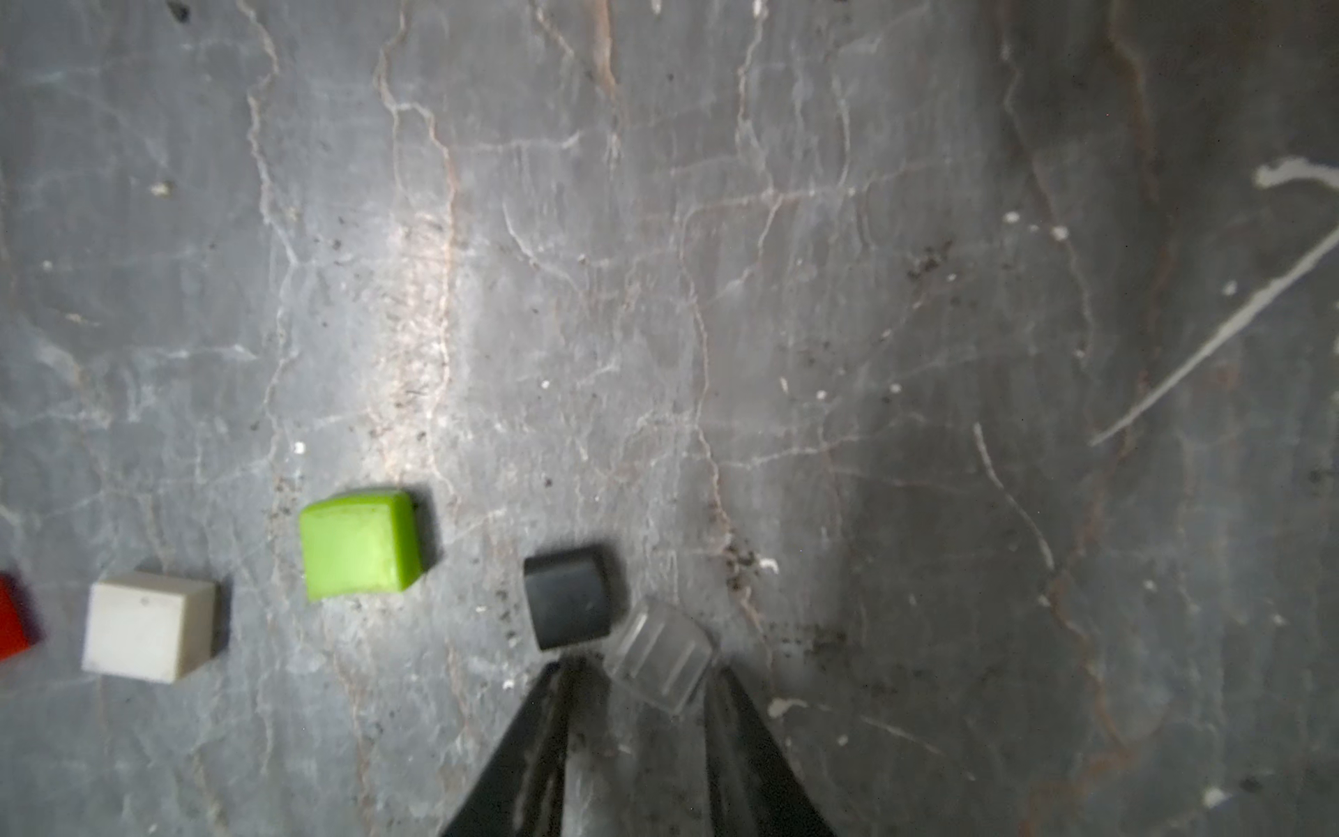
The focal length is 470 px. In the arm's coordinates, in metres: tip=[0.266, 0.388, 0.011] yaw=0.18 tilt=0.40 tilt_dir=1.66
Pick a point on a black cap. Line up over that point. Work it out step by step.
Black cap: pixel (569, 598)
Where the gripper would land: (649, 680)
Offset right in the picture ≈ -0.015 m
Offset up in the picture ≈ 0.019 m
Picture right, in the arm's axes = (cos(yaw), sin(yaw)) = (cos(0.18), sin(0.18)) = (0.984, 0.179)
Picture up, in the arm's axes = (-sin(yaw), cos(yaw)) = (-0.179, 0.984)
Move = offset right · picture right + offset up · picture up = -0.015 · (0.984, 0.179) + 0.019 · (-0.179, 0.984) = (-0.018, 0.016) m
New position = tip + move = (0.266, 0.388) + (-0.018, 0.016) = (0.248, 0.404) m
Length of the move = √((-0.018)² + 0.016²) = 0.024 m
Lined up before the move (within 0.02 m)? 0.024 ≥ 0.02, so no
